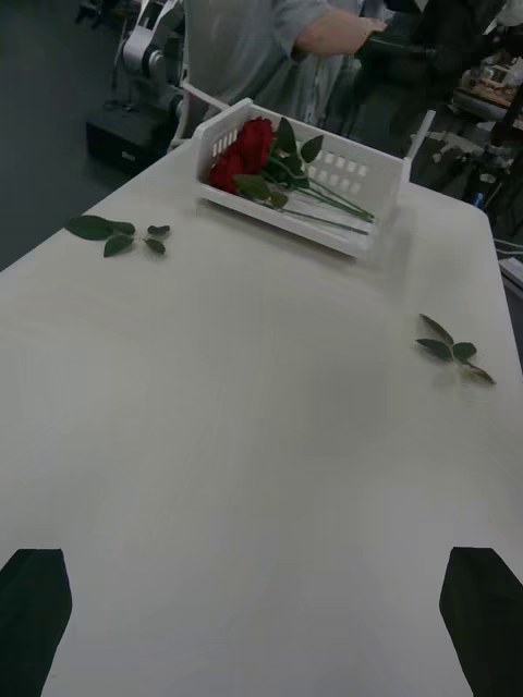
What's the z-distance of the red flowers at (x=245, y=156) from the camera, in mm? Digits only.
766
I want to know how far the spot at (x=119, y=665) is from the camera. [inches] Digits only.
12
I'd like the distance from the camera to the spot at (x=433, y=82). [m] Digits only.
0.44
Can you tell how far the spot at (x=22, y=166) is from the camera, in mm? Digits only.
2091
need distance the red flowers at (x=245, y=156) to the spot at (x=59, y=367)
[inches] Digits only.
20
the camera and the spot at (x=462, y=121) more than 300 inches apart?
No.
